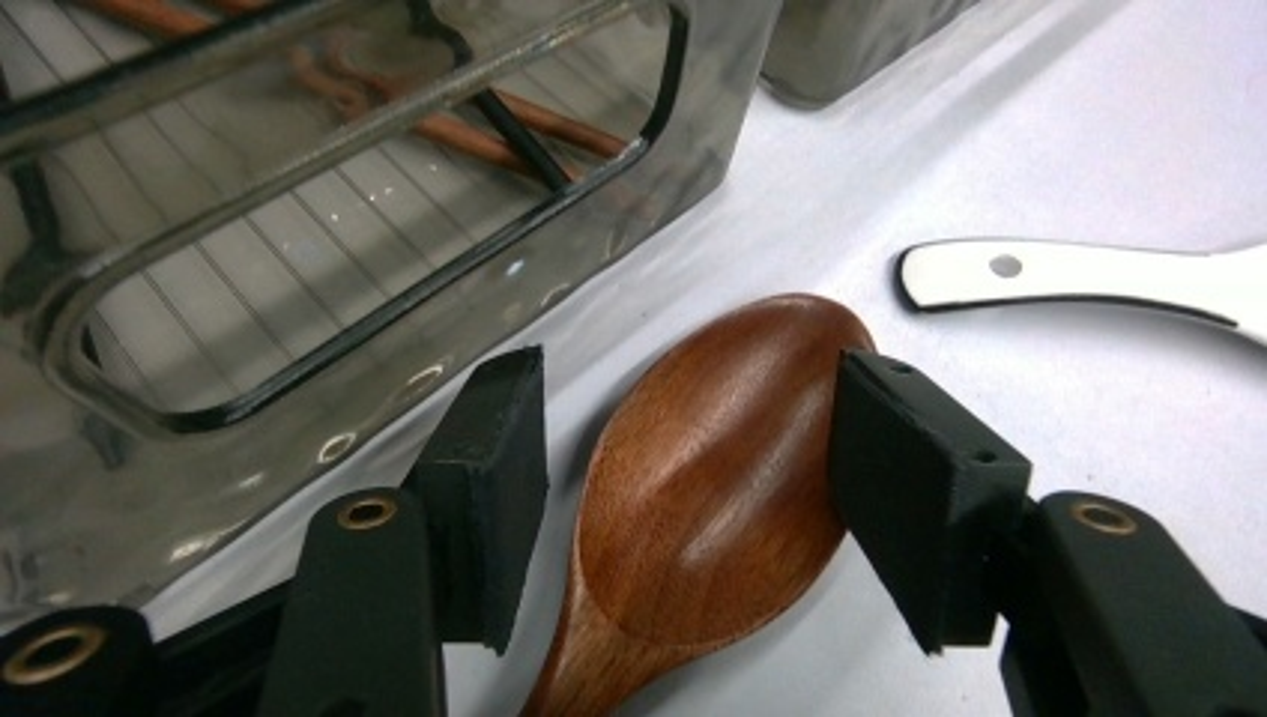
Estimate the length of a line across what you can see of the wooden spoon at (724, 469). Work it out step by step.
Actual size ≈ 5.7 cm
Opposite edges: (671, 668), (770, 299)
Size in the image = √((770 − 671)² + (668 − 299)²) = 382 px
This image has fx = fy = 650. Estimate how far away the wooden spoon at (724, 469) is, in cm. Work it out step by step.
Distance = focal length × actual size ÷ size in the image = 650 × 5.7 ÷ 382 = 9.7 cm
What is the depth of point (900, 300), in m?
0.142
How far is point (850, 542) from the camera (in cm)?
11.7
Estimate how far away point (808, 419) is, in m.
0.098
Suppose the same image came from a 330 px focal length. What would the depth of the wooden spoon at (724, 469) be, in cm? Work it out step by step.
Distance = focal length × actual size ÷ size in the image = 330 × 5.7 ÷ 382 = 4.9 cm
